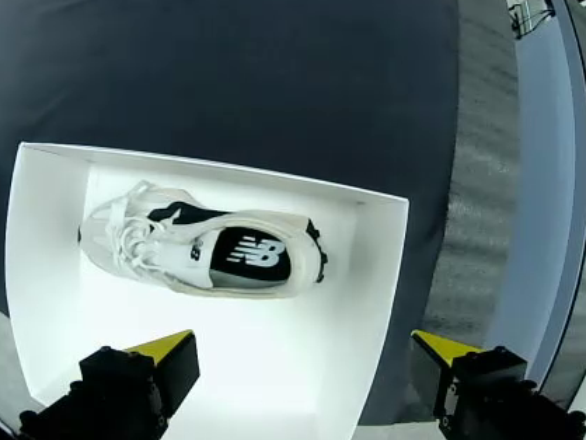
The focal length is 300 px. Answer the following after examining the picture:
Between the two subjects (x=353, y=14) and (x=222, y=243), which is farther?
(x=353, y=14)

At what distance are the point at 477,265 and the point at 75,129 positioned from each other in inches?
24.34

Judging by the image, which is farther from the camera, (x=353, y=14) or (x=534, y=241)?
(x=534, y=241)

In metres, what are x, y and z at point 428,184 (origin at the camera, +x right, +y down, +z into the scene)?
(0.171, -0.046, 0.346)

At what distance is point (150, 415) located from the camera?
62mm

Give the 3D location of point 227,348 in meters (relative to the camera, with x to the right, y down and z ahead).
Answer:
(-0.085, 0.164, 0.348)

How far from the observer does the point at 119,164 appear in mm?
325

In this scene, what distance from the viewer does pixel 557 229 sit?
42.0 centimetres

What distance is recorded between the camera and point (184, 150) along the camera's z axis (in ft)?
1.123

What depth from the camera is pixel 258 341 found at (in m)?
0.348

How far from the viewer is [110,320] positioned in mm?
345

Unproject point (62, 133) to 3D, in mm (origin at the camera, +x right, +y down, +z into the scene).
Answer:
(-356, -133, 339)

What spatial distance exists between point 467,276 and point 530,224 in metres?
0.212

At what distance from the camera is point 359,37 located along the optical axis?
33.9 cm

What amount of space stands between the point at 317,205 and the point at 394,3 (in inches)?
13.01

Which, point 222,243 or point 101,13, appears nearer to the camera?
point 222,243

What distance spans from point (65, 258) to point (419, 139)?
0.494 meters

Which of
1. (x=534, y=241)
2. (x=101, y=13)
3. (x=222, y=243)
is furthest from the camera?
(x=534, y=241)

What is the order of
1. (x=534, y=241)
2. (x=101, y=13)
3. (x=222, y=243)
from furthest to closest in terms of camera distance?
(x=534, y=241) → (x=101, y=13) → (x=222, y=243)

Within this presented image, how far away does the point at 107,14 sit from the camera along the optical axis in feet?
1.090

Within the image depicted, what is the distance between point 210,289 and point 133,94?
0.289m

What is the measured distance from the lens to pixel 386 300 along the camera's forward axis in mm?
216

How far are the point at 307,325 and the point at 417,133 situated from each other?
279 millimetres
